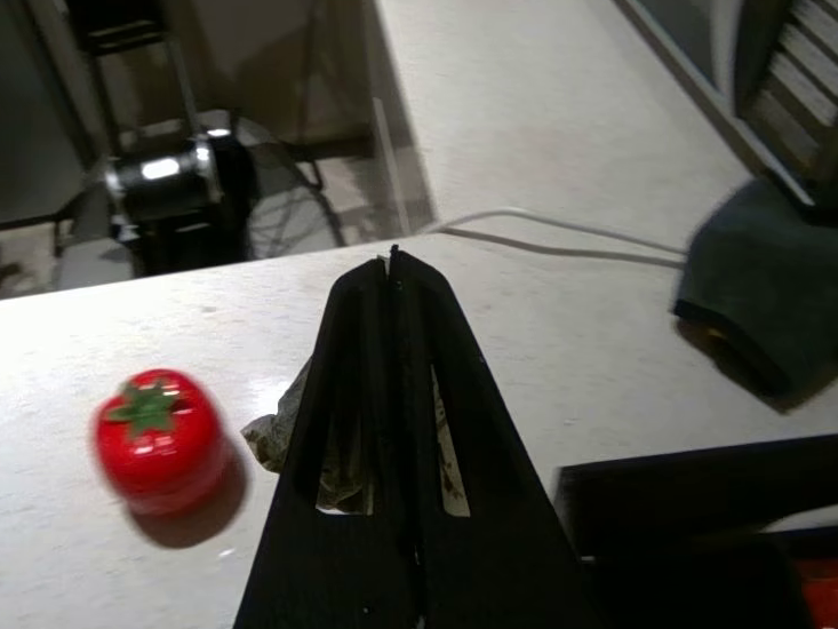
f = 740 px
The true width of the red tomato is 3 in.
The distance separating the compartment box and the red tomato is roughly 11 in.
